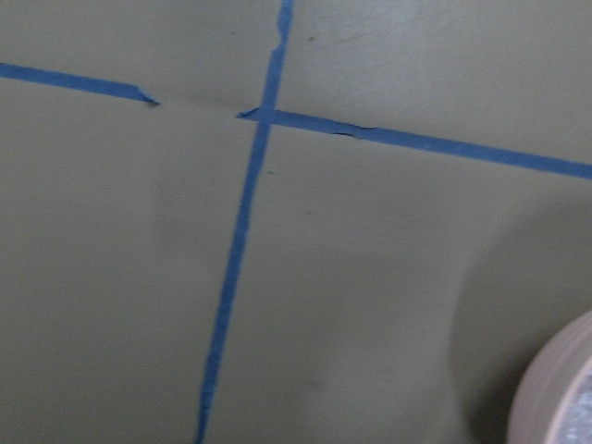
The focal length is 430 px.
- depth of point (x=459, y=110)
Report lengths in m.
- 0.293 meters
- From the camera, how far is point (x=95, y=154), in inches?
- 11.5 inches
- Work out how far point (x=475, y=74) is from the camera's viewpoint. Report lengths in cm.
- 29.3 centimeters
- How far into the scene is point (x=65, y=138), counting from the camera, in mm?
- 294 millimeters
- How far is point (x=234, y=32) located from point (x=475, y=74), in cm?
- 16.9 centimeters
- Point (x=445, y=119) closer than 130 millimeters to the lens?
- no
